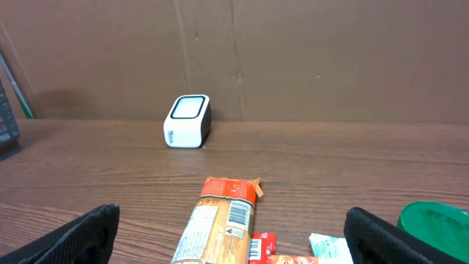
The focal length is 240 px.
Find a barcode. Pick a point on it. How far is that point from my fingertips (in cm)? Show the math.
Where the fingertips would meet: at (231, 218), depth ≈ 9.5 cm
Barcode: at (236, 213), depth ≈ 30.9 cm
Forward = object depth - fingertip depth = 30.9 - 9.5 = 21.4 cm
Right of the fingertips ≈ 0.5 cm
Down from the fingertips ≈ 7.2 cm
Total distance = sqrt(forward^2 + right^2 + down^2) = sqrt(21.4^2 + 0.5^2 + 7.2^2) = 22.6 cm
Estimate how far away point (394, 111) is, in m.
0.54
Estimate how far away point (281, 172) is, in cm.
42.5
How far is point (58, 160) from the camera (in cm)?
55.6
